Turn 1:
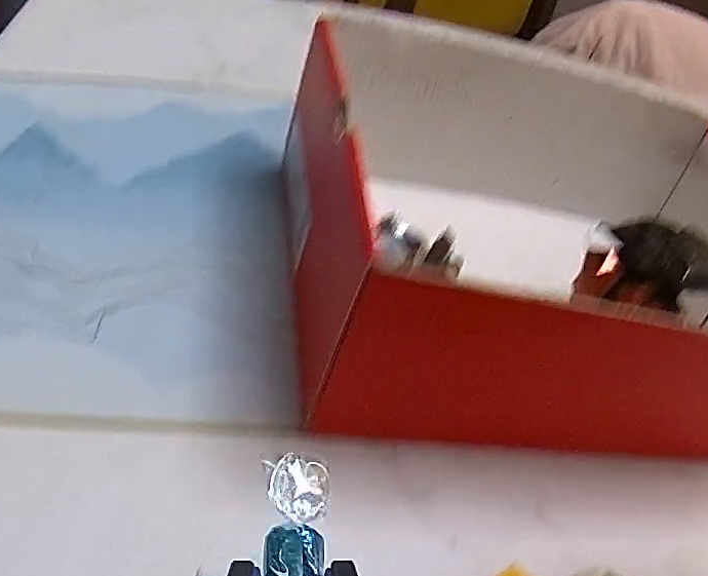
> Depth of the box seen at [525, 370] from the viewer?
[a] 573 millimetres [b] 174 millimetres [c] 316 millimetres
c
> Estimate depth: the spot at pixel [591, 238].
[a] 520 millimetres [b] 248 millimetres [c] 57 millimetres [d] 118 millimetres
a
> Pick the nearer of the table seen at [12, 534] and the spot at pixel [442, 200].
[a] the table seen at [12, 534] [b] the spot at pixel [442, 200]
a
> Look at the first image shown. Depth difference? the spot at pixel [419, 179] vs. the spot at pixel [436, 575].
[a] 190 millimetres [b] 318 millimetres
a
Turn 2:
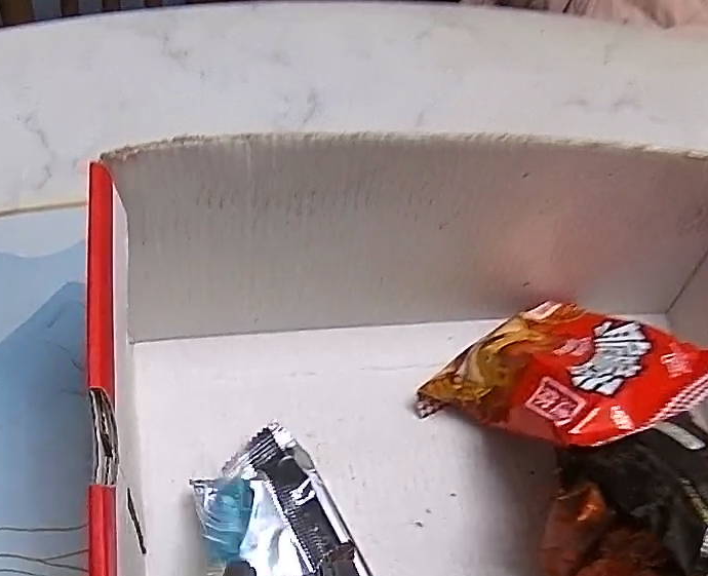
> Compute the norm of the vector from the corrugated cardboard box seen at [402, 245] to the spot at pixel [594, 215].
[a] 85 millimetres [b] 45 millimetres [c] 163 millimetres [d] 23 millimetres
a
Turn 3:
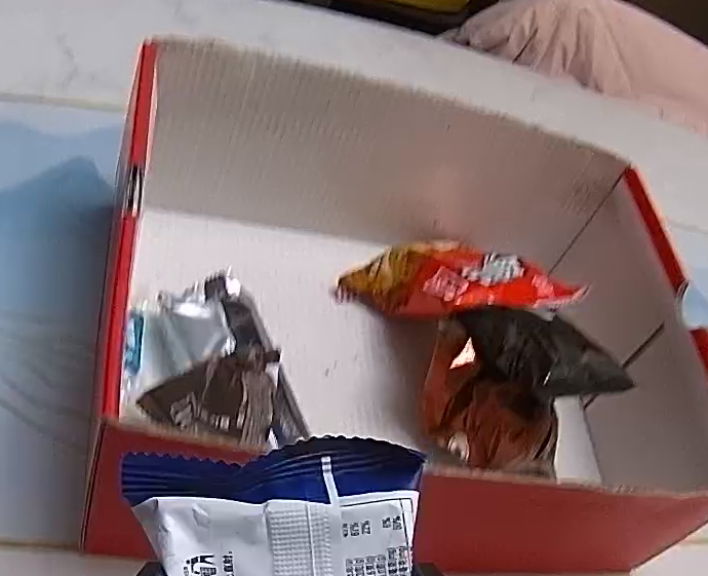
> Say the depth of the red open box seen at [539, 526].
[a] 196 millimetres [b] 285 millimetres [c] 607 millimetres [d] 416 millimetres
b
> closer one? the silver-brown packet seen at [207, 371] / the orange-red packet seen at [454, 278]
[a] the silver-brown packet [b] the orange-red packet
a
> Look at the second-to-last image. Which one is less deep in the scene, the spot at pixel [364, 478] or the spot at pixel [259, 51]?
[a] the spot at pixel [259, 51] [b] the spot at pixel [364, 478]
b
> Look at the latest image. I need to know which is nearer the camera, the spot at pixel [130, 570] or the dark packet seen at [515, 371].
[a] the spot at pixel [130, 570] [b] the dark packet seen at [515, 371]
a
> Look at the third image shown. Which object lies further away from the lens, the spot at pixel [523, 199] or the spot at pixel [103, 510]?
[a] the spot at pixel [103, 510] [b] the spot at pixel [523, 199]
b
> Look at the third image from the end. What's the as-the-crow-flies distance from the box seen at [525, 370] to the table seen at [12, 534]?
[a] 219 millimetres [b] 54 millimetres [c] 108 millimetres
a
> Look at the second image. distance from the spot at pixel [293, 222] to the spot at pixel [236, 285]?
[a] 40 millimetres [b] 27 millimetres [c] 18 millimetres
a
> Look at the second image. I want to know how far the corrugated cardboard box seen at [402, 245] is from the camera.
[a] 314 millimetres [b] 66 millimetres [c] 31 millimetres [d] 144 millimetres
a
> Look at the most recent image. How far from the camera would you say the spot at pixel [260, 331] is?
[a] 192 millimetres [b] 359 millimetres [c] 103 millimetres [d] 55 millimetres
b
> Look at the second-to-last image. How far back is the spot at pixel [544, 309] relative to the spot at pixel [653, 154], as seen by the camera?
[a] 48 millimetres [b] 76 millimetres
a
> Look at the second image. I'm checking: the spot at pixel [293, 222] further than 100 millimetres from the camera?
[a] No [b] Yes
b
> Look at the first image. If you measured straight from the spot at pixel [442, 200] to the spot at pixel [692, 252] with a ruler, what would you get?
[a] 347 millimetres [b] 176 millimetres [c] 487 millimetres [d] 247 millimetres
b
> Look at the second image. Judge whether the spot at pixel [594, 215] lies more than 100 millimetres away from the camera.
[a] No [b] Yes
b
